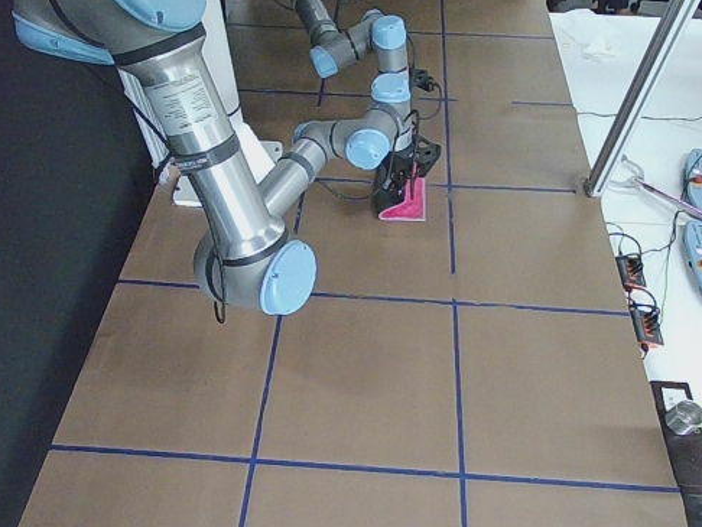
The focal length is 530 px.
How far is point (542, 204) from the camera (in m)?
1.42
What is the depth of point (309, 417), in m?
1.07
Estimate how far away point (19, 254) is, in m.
1.03
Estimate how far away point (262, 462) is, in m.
1.02
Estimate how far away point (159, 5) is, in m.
0.56
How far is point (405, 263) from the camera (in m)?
1.30
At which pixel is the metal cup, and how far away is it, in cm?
(683, 417), 107.8 cm
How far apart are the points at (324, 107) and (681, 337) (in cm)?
119.2
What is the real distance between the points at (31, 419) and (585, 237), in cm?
135.7
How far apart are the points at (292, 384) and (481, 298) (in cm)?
48.2
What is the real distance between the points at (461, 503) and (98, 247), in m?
1.07
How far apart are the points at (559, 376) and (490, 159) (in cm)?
70.0
